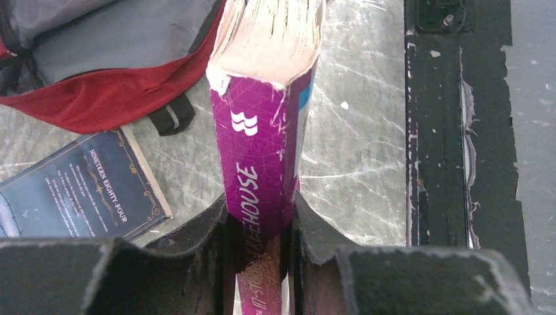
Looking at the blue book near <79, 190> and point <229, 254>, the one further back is the blue book near <79, 190>.
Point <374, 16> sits 37cm from the camera.
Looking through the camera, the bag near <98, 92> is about 33cm away.
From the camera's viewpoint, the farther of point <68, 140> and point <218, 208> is point <68, 140>.
